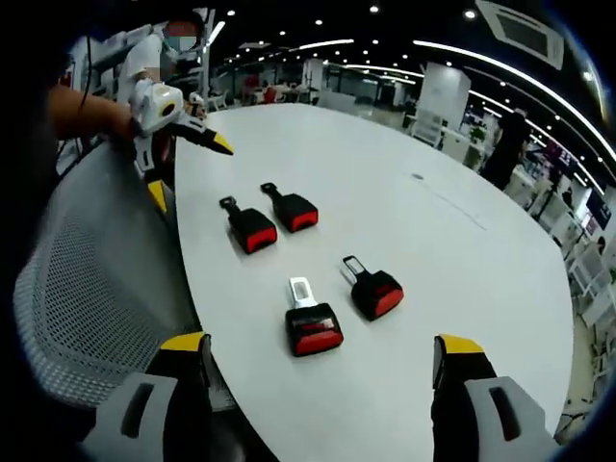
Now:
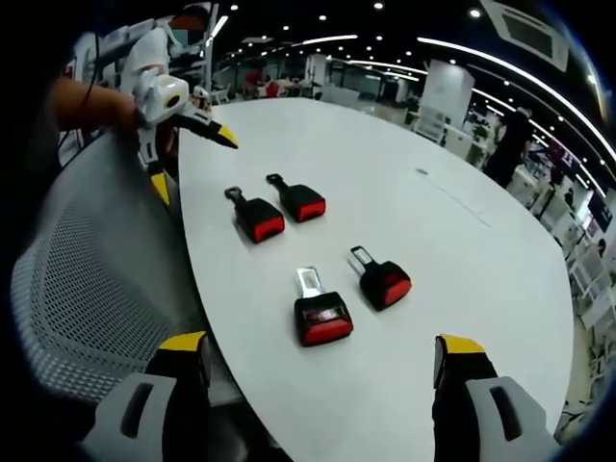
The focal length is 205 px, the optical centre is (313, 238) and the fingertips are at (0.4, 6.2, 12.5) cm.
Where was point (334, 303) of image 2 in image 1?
[324, 314]
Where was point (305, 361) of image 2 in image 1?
[297, 371]
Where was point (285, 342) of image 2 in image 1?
[277, 352]
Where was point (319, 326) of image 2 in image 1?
[309, 337]
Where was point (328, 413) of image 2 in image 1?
[321, 421]
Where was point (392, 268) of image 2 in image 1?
[384, 277]
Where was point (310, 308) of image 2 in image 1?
[301, 319]
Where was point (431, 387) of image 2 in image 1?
[430, 387]
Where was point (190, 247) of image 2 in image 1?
[184, 257]
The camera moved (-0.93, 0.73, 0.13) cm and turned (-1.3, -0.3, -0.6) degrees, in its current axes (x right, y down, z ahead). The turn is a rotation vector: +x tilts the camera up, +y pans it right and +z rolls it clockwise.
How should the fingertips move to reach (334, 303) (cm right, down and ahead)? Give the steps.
In image 1: (324, 314)
Lens distortion: small
Without the rotation = (324, 314) rotated by (1.3, 0.3, 0.6) degrees = (324, 309)
Parallax in x = 324 - 334 = -10 px
Pixels from centre = 324 - 313 = 11 px
Depth = (focal length · move right - pixels from centre · move ahead) / parallax = (205 · (-0.93) - 11 · 0.13) / (-10) = (-190.65 - 1.43) / (-10) = -192.08 / (-10) = 19.2 cm
Right of the camera ≈ 2.0 cm
Down from the camera ≈ 6.4 cm
Offset = (right, down, depth) - fingertips = (2.0, 6.4, 19.2) - (0.4, 6.2, 12.5) = (1.6, 0.2, 6.7) cm
Is that point where the fingertips would close? no
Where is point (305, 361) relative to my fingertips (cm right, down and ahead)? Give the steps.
In image 1: (297, 371)
Lens distortion: too large to triangulate
Depth ≈ 17.4 cm
Right of the camera ≈ -0.8 cm
Down from the camera ≈ 12.0 cm
Offset = (right, down, depth) - fingertips = (-0.8, 12.0, 17.4) - (0.4, 6.2, 12.5) = (-1.2, 5.8, 4.9) cm
Is that point where the fingertips would close? no
